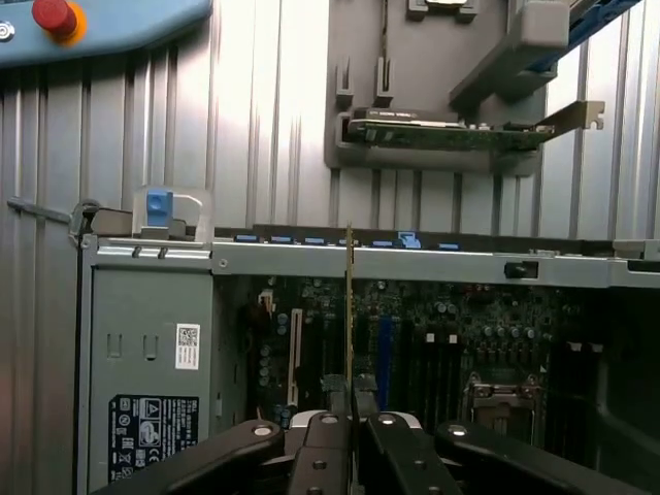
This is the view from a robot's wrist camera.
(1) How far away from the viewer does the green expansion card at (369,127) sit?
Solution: 32 centimeters
